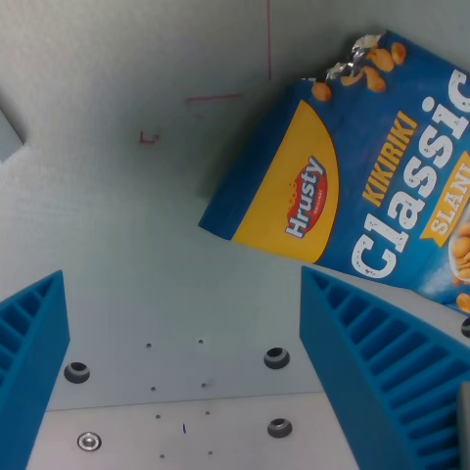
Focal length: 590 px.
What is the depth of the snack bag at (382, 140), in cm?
33.7
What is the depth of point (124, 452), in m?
0.47
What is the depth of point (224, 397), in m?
0.45
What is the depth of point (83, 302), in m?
0.41
